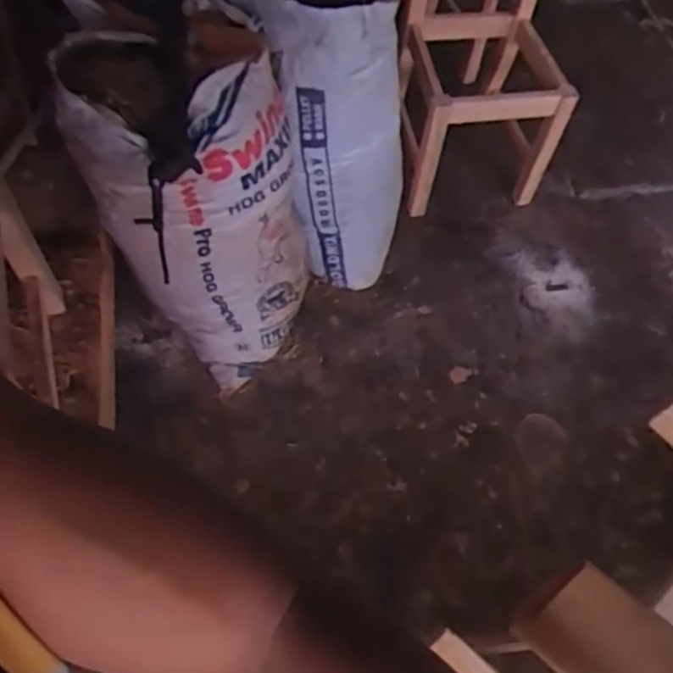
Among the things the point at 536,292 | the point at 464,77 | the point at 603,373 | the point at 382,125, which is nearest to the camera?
the point at 382,125

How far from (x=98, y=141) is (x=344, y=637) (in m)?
1.130

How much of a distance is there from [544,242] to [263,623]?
199.9 cm

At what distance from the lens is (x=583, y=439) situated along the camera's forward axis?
1.731m

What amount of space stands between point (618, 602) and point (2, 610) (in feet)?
0.943

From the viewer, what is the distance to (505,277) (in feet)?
6.705

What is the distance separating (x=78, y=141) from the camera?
4.058ft

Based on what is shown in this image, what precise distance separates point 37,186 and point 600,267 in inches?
63.65

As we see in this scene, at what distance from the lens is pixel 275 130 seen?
1377 mm

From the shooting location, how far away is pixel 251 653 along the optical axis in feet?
0.968

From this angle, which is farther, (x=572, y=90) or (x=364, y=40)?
(x=572, y=90)

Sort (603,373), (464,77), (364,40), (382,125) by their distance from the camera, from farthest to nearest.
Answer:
(464,77), (603,373), (382,125), (364,40)

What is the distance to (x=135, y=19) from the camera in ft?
4.764

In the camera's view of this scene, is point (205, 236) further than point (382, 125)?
No

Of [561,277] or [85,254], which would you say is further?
[561,277]

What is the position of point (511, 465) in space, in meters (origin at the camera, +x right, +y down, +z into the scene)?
(0.450, 0.333, 1.692)

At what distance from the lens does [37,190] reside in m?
1.557

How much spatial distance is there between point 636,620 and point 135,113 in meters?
1.164

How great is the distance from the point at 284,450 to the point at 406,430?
32.5cm

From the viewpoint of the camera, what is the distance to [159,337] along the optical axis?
1.830 m

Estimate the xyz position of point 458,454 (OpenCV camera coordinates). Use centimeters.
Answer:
(31.4, 30.5, 169.7)

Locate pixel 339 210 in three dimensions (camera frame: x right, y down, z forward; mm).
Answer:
(8, -344, 1795)

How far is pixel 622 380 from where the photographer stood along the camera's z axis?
1.805 m
